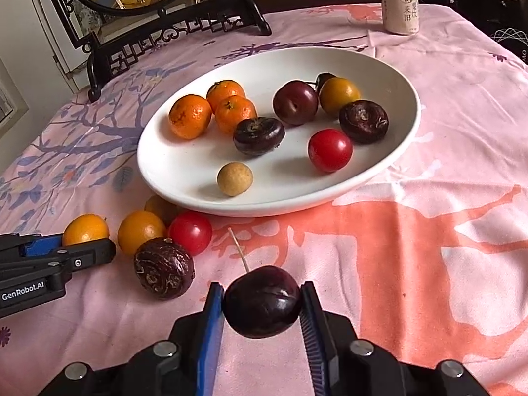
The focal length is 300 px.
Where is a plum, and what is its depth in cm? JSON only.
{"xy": [296, 103], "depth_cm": 24.4}
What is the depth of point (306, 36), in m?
0.447
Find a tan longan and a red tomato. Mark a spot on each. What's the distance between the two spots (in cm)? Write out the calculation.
Tan longan: pixel (235, 179), depth ~ 20.9 cm
Red tomato: pixel (330, 150), depth ~ 20.0 cm
Offset across the image ~ 6.8 cm
Depth offset = 20.9 - 20.0 = 0.9 cm
Distance = sqrt(offset across the image**2 + depth offset**2) = sqrt(6.8**2 + 0.9**2) = 6.9 cm
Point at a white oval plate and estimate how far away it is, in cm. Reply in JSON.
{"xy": [397, 90], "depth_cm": 23.8}
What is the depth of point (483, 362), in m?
0.113
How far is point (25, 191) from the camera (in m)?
0.350
